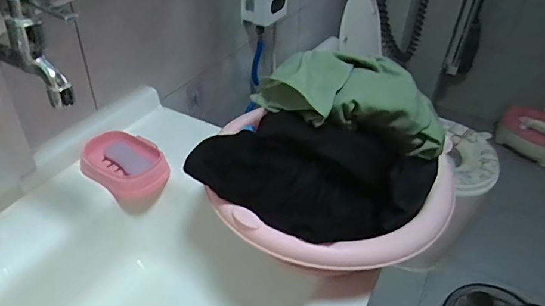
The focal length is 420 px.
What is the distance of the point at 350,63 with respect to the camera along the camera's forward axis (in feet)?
1.550

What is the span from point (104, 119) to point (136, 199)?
19.4 cm

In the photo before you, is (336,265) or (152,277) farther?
(152,277)

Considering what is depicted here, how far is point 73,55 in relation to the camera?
0.629m

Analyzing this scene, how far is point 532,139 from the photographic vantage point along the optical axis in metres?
1.754

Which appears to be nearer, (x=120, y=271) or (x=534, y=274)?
(x=120, y=271)

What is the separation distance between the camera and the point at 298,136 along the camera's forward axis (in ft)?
1.460

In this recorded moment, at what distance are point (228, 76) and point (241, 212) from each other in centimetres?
65.5

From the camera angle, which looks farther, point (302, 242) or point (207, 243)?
point (207, 243)

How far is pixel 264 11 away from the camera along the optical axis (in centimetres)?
101.4

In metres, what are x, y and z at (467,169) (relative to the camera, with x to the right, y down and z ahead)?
(0.566, 0.049, 1.228)

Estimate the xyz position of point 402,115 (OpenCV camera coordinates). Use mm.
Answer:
(140, -41, 453)

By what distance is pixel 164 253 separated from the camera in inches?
26.59

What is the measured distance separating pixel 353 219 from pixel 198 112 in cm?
59.5

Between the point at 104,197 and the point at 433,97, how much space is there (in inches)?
65.95

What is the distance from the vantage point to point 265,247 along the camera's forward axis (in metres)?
0.433

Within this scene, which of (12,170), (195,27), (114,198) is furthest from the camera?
(195,27)

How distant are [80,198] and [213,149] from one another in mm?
261

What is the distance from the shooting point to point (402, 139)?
47.7 centimetres

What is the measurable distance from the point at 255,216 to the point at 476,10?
3.849ft

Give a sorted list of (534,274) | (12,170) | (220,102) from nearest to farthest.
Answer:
(12,170), (220,102), (534,274)

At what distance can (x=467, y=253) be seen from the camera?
1653mm

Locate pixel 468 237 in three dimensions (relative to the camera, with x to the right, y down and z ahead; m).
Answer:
(0.786, 0.338, 1.694)
